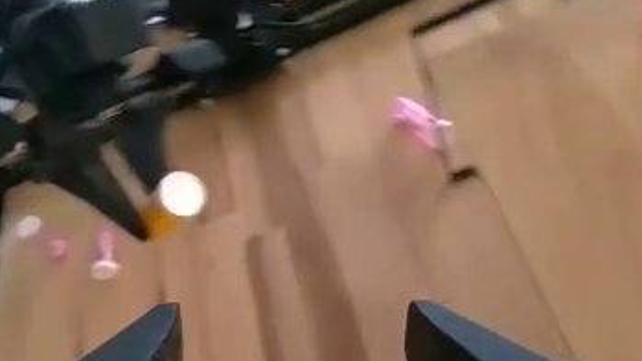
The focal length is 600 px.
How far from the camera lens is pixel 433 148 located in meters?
0.575

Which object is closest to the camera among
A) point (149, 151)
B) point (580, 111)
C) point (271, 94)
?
point (149, 151)

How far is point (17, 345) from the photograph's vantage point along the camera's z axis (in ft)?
1.950

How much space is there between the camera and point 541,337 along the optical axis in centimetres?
45.1

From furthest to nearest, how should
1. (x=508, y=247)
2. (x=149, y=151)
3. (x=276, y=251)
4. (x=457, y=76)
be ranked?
(x=276, y=251), (x=508, y=247), (x=457, y=76), (x=149, y=151)

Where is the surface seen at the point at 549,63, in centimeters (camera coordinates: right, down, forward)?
(14.1, -7.2, 39.8)

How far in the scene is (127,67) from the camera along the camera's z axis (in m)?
0.334

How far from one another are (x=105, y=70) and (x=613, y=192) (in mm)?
282

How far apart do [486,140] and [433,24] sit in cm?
31.3

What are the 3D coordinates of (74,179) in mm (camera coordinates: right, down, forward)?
(-129, -1, 301)

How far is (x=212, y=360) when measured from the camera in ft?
1.699

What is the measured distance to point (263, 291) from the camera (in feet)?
1.779

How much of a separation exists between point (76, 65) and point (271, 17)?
424 mm

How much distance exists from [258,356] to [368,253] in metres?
0.132

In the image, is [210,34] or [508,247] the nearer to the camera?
[508,247]

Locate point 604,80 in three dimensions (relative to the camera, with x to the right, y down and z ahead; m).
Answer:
(0.165, -0.058, 0.378)

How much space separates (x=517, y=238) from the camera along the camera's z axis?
34.2cm

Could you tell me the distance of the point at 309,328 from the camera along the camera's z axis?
507 mm

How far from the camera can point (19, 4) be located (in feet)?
1.025

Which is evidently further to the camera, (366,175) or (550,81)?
(366,175)

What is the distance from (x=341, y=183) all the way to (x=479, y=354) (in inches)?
19.75

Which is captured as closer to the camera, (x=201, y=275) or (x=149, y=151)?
(x=149, y=151)

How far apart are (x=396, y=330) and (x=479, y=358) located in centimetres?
41.6
